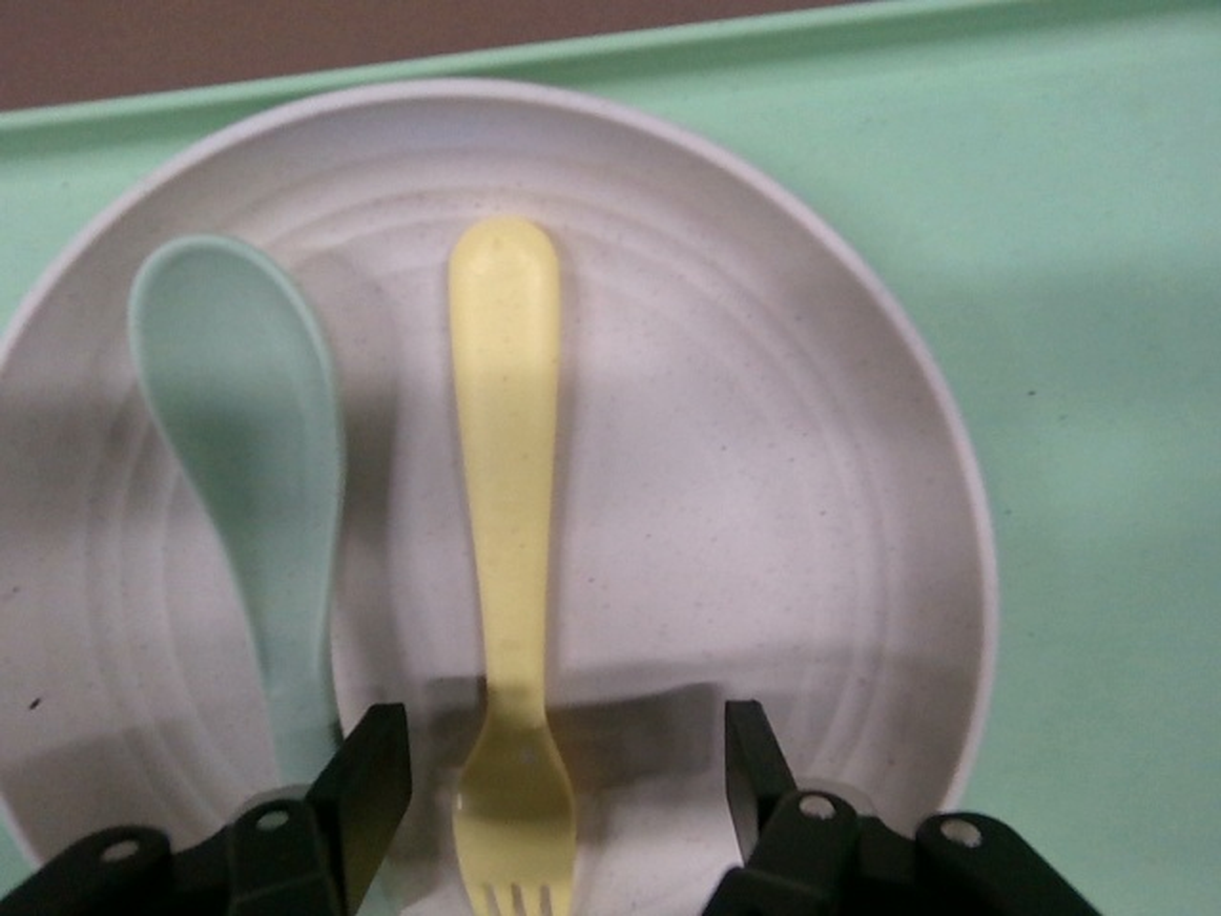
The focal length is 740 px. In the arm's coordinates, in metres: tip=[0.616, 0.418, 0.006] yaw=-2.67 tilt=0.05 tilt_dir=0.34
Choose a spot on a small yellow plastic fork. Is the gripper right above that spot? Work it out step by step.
Small yellow plastic fork: at (516, 811)
Going straight down, the gripper lands at: (566, 729)
Gap right in the image ≈ -0.010 m
Gap up in the image ≈ -0.013 m
Image right, in the arm's axes = (cos(yaw), sin(yaw)) = (cos(-2.67), sin(-2.67)) = (-0.891, -0.454)
Image up, in the arm's axes = (-sin(yaw), cos(yaw)) = (0.454, -0.891)
Move = gap right · image right + gap up · image up = -0.010 · (-0.891, -0.454) + (-0.013) · (0.454, -0.891) = (0.003, 0.016) m
New position = tip + move = (0.616, 0.418) + (0.003, 0.016) = (0.619, 0.434) m
Distance to move = √(0.003² + 0.016²) = 0.016 m
Lined up (within 0.02 m)? 0.016 < 0.02, so yes
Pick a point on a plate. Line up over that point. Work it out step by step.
Plate: at (773, 533)
Going straight down, the gripper lands at: (566, 729)
Gap right in the image ≈ 0.046 m
Gap up in the image ≈ 0.043 m
Image right, in the arm's axes = (cos(yaw), sin(yaw)) = (cos(-2.67), sin(-2.67)) = (-0.891, -0.454)
Image up, in the arm's axes = (-sin(yaw), cos(yaw)) = (0.454, -0.891)
Move = gap right · image right + gap up · image up = 0.046 · (-0.891, -0.454) + 0.043 · (0.454, -0.891) = (-0.021, -0.059) m
New position = tip + move = (0.616, 0.418) + (-0.021, -0.059) = (0.595, 0.359) m
Distance to move = √((-0.021)² + (-0.059)²) = 0.063 m
Lined up already (within 0.02 m)? 0.063 ≥ 0.02, so no
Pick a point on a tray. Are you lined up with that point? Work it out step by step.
Tray: at (1012, 157)
Going straight down, the gripper lands at: (566, 729)
Gap right in the image ≈ 0.094 m
Gap up in the image ≈ 0.120 m
Image right, in the arm's axes = (cos(yaw), sin(yaw)) = (cos(-2.67), sin(-2.67)) = (-0.891, -0.454)
Image up, in the arm's axes = (-sin(yaw), cos(yaw)) = (0.454, -0.891)
Move = gap right · image right + gap up · image up = 0.094 · (-0.891, -0.454) + 0.120 · (0.454, -0.891) = (-0.029, -0.150) m
New position = tip + move = (0.616, 0.418) + (-0.029, -0.150) = (0.587, 0.268) m
Distance to move = √((-0.029)² + (-0.150)²) = 0.153 m
Lined up (within 0.02 m)? 0.153 ≥ 0.02, so no
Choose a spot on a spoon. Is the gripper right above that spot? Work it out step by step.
Spoon: at (231, 357)
Going straight down, the gripper lands at: (566, 729)
Gap right in the image ≈ -0.062 m
Gap up in the image ≈ 0.082 m
Image right, in the arm's axes = (cos(yaw), sin(yaw)) = (cos(-2.67), sin(-2.67)) = (-0.891, -0.454)
Image up, in the arm's axes = (-sin(yaw), cos(yaw)) = (0.454, -0.891)
Move = gap right · image right + gap up · image up = -0.062 · (-0.891, -0.454) + 0.082 · (0.454, -0.891) = (0.092, -0.045) m
New position = tip + move = (0.616, 0.418) + (0.092, -0.045) = (0.708, 0.373) m
Distance to move = √(0.092² + (-0.045)²) = 0.102 m
Lined up (within 0.02 m)? 0.102 ≥ 0.02, so no
